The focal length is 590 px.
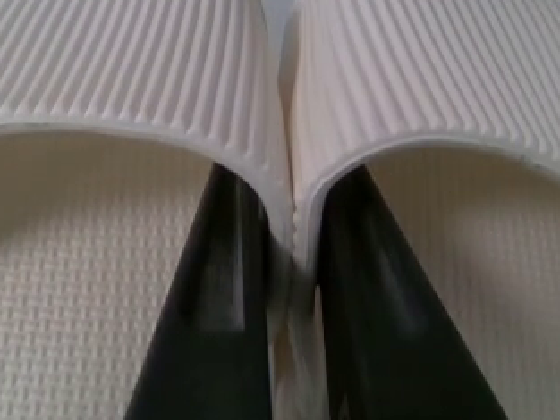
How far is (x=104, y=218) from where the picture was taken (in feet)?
0.635

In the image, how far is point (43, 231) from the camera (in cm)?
18.6

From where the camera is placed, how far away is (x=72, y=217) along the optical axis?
7.53 inches

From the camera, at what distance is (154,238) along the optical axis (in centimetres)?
19.5
